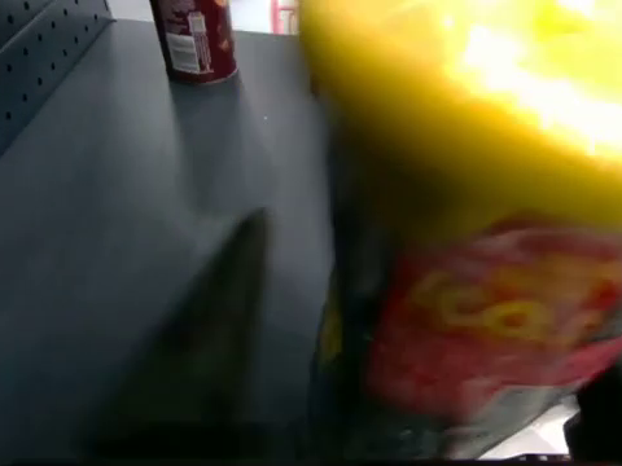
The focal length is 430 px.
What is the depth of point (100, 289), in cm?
25.3
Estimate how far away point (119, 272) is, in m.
0.262
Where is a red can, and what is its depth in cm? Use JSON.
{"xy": [192, 21], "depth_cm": 35.7}
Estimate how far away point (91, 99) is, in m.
0.386
